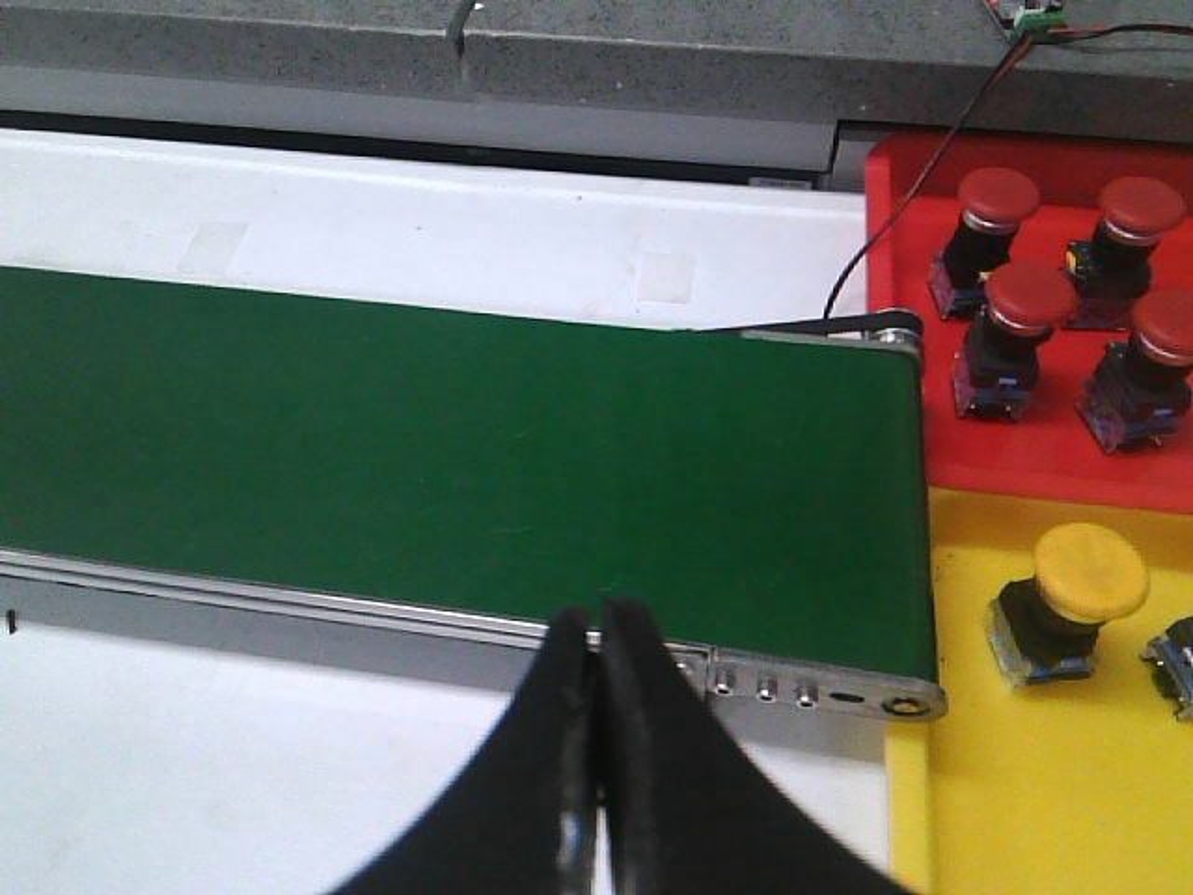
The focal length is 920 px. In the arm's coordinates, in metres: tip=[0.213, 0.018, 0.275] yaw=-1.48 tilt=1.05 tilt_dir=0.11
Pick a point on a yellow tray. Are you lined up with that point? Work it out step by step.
Yellow tray: pixel (1054, 787)
Spot straight below the gripper: below the picture
Error right in the picture ≈ 0.160 m
Error up in the picture ≈ 0.069 m
Picture right, in the arm's axes = (cos(yaw), sin(yaw)) = (cos(-1.48), sin(-1.48)) = (0.091, -0.996)
Picture up, in the arm's axes = (-sin(yaw), cos(yaw)) = (0.996, 0.091)
Move = error right * picture right + error up * picture up = 0.160 * (0.091, -0.996) + 0.069 * (0.996, 0.091) = (0.083, -0.153) m
Target = tip + move = (0.213, 0.018) + (0.083, -0.153) = (0.296, -0.135) m
Length of the move = sqrt(0.083^2 + (-0.153)^2) = 0.174 m
Lined up (within 0.02 m)? 0.174 >= 0.02, so no
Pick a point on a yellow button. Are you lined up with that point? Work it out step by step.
Yellow button: pixel (1091, 577)
Spot straight below the gripper: below the picture
Error right in the picture ≈ 0.162 m
Error up in the picture ≈ 0.115 m
Picture right, in the arm's axes = (cos(yaw), sin(yaw)) = (cos(-1.48), sin(-1.48)) = (0.091, -0.996)
Picture up, in the arm's axes = (-sin(yaw), cos(yaw)) = (0.996, 0.091)
Move = error right * picture right + error up * picture up = 0.162 * (0.091, -0.996) + 0.115 * (0.996, 0.091) = (0.129, -0.151) m
Target = tip + move = (0.213, 0.018) + (0.129, -0.151) = (0.342, -0.133) m
Length of the move = sqrt(0.129^2 + (-0.151)^2) = 0.199 m
Lined up (within 0.02 m)? 0.199 >= 0.02, so no
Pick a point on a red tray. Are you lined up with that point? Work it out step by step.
Red tray: pixel (1046, 455)
Spot straight below the gripper: below the picture
Error right in the picture ≈ 0.203 m
Error up in the picture ≈ 0.221 m
Picture right, in the arm's axes = (cos(yaw), sin(yaw)) = (cos(-1.48), sin(-1.48)) = (0.091, -0.996)
Picture up, in the arm's axes = (-sin(yaw), cos(yaw)) = (0.996, 0.091)
Move = error right * picture right + error up * picture up = 0.203 * (0.091, -0.996) + 0.221 * (0.996, 0.091) = (0.239, -0.182) m
Target = tip + move = (0.213, 0.018) + (0.239, -0.182) = (0.452, -0.164) m
Length of the move = sqrt(0.239^2 + (-0.182)^2) = 0.300 m
Lined up (within 0.02 m)? 0.300 >= 0.02, so no
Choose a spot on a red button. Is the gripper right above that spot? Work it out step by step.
Red button: pixel (996, 194)
Spot straight below the gripper: below the picture
Error right in the picture ≈ 0.186 m
Error up in the picture ≈ 0.318 m
Picture right, in the arm's axes = (cos(yaw), sin(yaw)) = (cos(-1.48), sin(-1.48)) = (0.091, -0.996)
Picture up, in the arm's axes = (-sin(yaw), cos(yaw)) = (0.996, 0.091)
Move = error right * picture right + error up * picture up = 0.186 * (0.091, -0.996) + 0.318 * (0.996, 0.091) = (0.334, -0.156) m
Target = tip + move = (0.213, 0.018) + (0.334, -0.156) = (0.547, -0.138) m
Length of the move = sqrt(0.334^2 + (-0.156)^2) = 0.369 m
Lined up (within 0.02 m)? 0.369 >= 0.02, so no
